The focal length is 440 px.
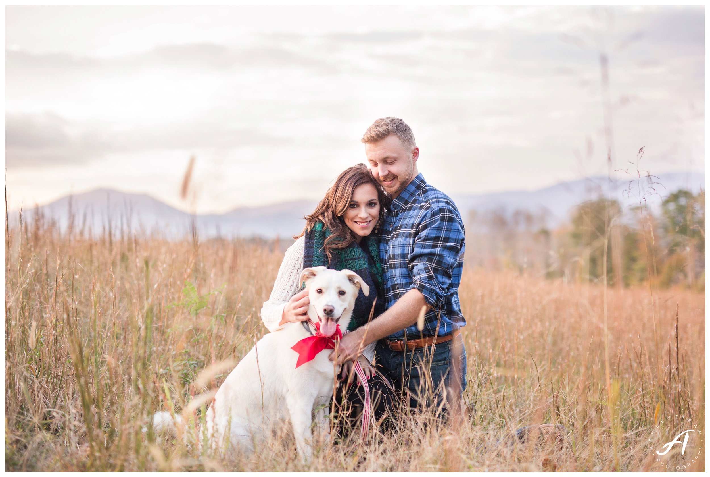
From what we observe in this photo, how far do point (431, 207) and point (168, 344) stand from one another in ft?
8.30

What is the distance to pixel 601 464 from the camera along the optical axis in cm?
304

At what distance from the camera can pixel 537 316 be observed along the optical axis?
5.72 metres

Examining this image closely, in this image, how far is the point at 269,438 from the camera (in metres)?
2.73

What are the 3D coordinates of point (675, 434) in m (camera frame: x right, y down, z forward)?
(2.39, 1.46, 3.30)

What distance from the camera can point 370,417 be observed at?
9.71ft

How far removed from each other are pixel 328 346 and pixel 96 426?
1435mm

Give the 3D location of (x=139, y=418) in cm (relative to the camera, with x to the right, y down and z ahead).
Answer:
(-114, 95, 235)

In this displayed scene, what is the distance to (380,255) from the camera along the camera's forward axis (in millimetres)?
3408

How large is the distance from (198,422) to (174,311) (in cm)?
187

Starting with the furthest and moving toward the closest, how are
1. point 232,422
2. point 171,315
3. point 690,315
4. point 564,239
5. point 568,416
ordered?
1. point 564,239
2. point 690,315
3. point 171,315
4. point 568,416
5. point 232,422

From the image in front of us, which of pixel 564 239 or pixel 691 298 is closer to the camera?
pixel 691 298

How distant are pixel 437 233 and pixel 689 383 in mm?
2416

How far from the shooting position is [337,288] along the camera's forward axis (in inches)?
112

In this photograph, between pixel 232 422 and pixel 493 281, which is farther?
pixel 493 281

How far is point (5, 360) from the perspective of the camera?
303 centimetres

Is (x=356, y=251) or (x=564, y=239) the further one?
(x=564, y=239)

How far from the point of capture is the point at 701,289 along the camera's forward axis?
6254 millimetres

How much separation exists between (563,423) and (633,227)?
156 cm

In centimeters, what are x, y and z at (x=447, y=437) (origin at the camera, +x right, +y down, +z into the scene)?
(54, 116, 258)

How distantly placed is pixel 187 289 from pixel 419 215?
2.23 metres

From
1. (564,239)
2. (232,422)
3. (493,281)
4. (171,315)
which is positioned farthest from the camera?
(564,239)

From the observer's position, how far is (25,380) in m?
3.11
